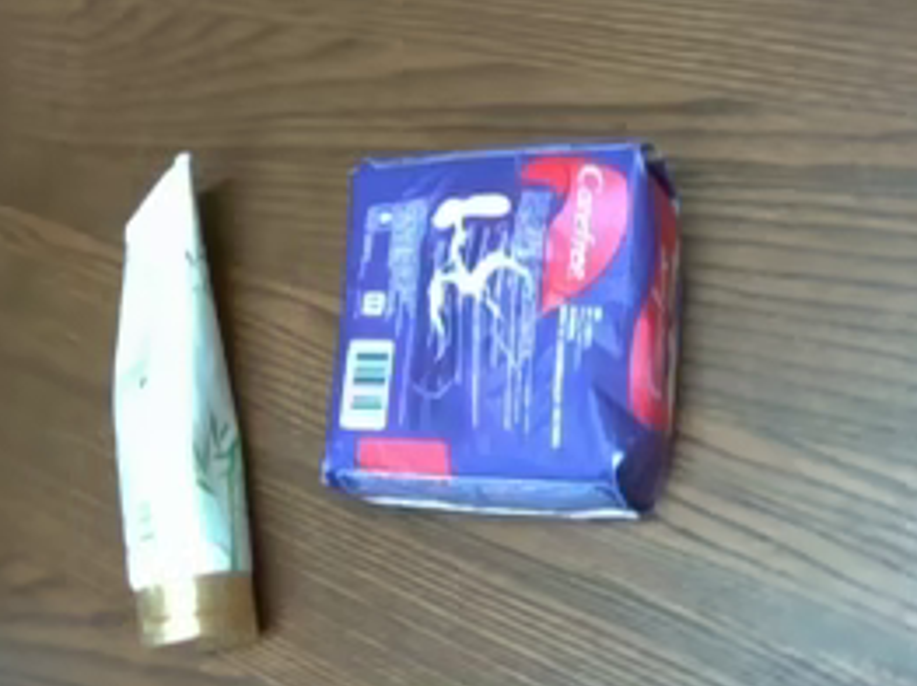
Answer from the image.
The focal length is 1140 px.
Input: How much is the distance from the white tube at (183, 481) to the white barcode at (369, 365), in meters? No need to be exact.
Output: It's about 0.10 meters.
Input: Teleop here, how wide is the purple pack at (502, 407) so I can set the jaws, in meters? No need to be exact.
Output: Just about 0.13 meters.
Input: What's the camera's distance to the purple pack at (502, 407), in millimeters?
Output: Close to 392 millimeters.
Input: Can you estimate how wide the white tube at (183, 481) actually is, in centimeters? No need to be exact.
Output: 5 centimeters
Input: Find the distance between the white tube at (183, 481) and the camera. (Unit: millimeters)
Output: Roughly 462 millimeters.
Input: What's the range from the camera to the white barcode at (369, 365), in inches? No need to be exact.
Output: 17 inches or so.
